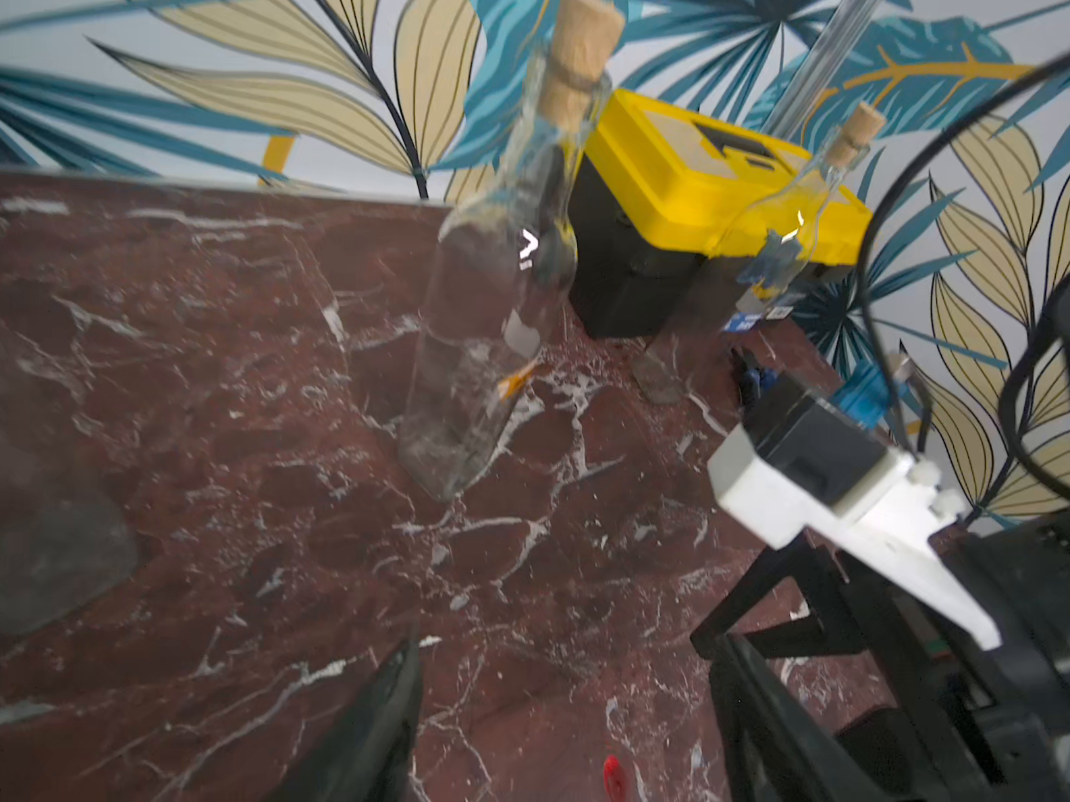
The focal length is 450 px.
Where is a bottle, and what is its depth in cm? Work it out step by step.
Position in the image: (505, 249)
Endpoints: (442, 228), (575, 260)
Span in the image = √((575 - 442)² + (260 - 228)²) = 137 px
Actual span ≈ 6.1 cm
Distance = focal length · actual span / span in the image = 450 · 6.1 / 137 = 20.0 cm
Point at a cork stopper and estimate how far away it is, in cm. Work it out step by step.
Position in the image: (591, 21)
Endpoints: (549, 53), (604, 68)
Span in the image = √((604 - 549)² + (68 - 53)²) = 57 px
Actual span ≈ 1.9 cm
Distance = focal length · actual span / span in the image = 450 · 1.9 / 57 = 15.0 cm
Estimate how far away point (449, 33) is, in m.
0.442
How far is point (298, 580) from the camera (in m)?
0.264
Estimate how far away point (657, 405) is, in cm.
47.5
